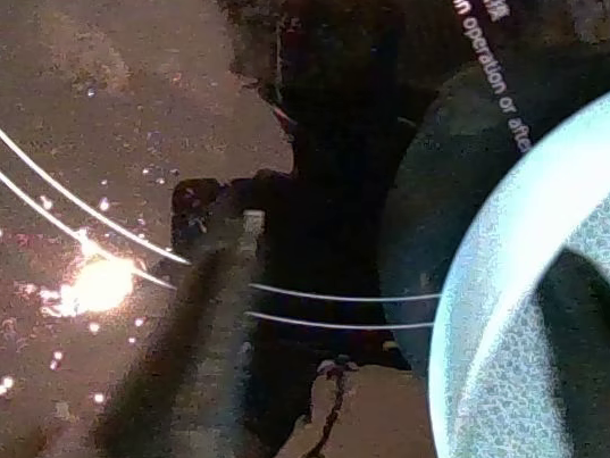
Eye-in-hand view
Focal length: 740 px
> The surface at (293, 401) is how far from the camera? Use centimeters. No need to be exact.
14 centimeters
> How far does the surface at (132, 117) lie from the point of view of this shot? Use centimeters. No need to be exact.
13 centimeters
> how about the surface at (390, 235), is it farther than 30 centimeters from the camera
No
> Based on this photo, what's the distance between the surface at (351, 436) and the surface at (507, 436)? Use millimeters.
30 millimeters
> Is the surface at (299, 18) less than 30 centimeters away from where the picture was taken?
Yes
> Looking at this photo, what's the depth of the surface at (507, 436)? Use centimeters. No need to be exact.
13 centimeters
